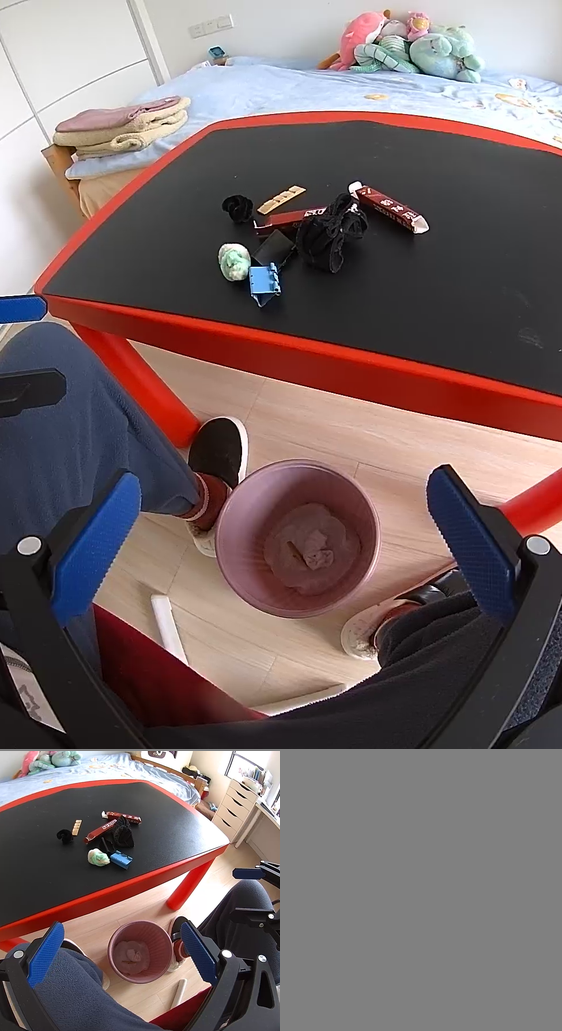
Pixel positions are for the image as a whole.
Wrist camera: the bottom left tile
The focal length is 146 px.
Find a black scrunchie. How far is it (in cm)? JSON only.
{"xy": [65, 837], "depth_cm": 25.4}
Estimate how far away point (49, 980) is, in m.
0.113
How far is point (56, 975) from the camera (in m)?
0.124
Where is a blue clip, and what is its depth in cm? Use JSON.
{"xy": [121, 860], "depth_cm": 23.1}
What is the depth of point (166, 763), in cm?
134.0
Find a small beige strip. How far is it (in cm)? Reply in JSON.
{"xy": [76, 827], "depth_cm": 28.9}
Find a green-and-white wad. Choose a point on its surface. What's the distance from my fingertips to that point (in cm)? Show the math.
Where the fingertips would meet: pixel (122, 921), depth ~ 13.1 cm
Green-and-white wad: pixel (98, 857), depth ~ 23.0 cm
Forward = object depth - fingertip depth = 23.0 - 13.1 = 9.9 cm
Right of the fingertips ~ -3.8 cm
Down from the fingertips ~ -7.6 cm
Distance = sqrt(forward**2 + right**2 + down**2) = sqrt(9.9**2 + (-3.8)**2 + (-7.6)**2) = 13.0 cm
